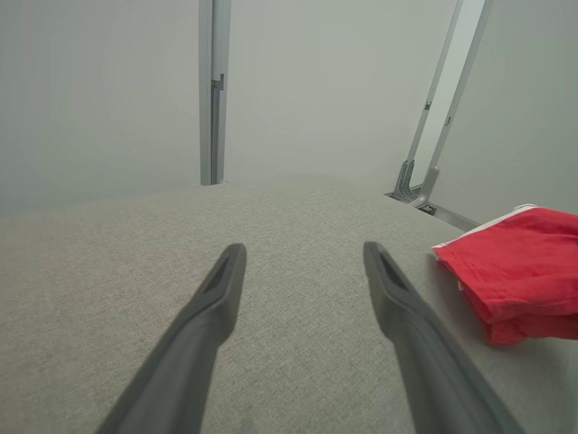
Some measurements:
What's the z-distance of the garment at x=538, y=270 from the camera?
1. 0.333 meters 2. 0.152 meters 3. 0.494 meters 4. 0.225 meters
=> 4.
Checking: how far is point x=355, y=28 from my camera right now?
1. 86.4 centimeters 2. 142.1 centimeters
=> 1.
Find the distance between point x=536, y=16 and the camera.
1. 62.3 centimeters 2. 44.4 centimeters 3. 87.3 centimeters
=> 3.
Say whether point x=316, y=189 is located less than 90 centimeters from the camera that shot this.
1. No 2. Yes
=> 2.
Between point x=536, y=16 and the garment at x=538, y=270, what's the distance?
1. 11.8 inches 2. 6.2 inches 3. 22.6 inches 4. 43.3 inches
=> 4.
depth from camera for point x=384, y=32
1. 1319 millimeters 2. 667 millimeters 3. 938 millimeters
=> 3.
